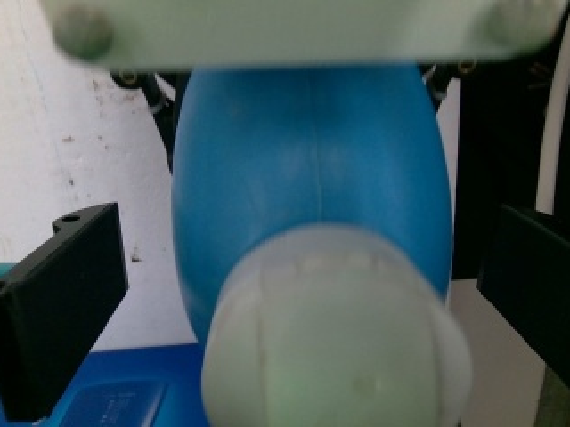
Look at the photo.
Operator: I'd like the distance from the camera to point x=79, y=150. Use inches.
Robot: Approximately 10.9in
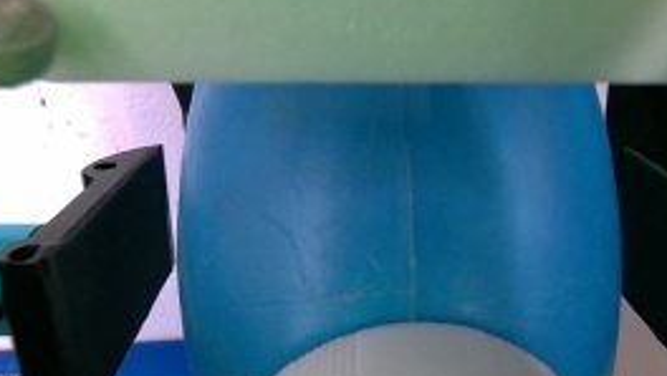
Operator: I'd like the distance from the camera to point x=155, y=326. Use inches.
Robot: Approximately 12.9in
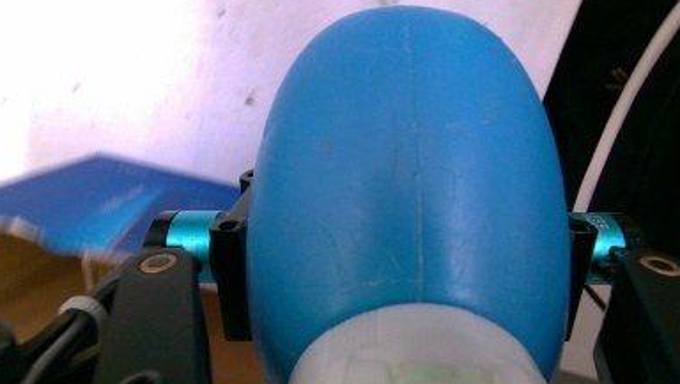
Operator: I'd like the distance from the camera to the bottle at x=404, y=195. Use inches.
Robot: Approximately 2.7in
